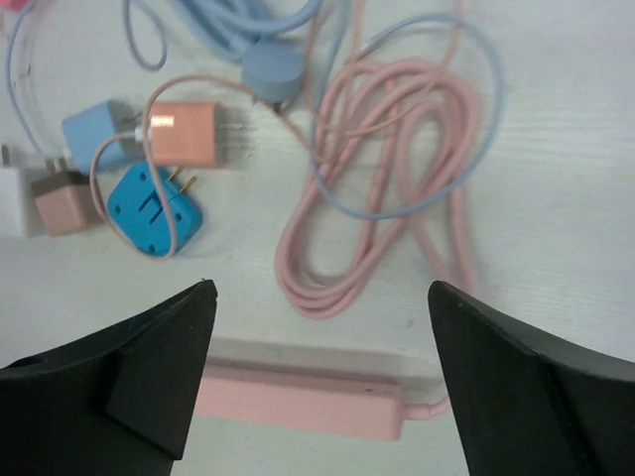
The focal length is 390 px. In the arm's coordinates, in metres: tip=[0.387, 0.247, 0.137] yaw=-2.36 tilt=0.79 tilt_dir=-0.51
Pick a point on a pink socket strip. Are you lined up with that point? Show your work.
Pink socket strip: at (298, 398)
Spot straight below the gripper: (369, 250)
Gap right in the image ≈ -0.041 m
Gap up in the image ≈ -0.094 m
Image right, in the arm's axes = (cos(yaw), sin(yaw)) = (cos(-2.36), sin(-2.36)) = (-0.710, -0.704)
Image up, in the arm's axes = (-sin(yaw), cos(yaw)) = (0.704, -0.710)
Move = gap right × image right + gap up × image up = -0.041 × (-0.710, -0.704) + (-0.094) × (0.704, -0.710) = (-0.037, 0.096) m
New position = tip + move = (0.387, 0.247) + (-0.037, 0.096) = (0.350, 0.343) m
Length of the move = √((-0.037)² + 0.096²) = 0.103 m
Lined up (within 0.02 m)? 0.103 ≥ 0.02, so no
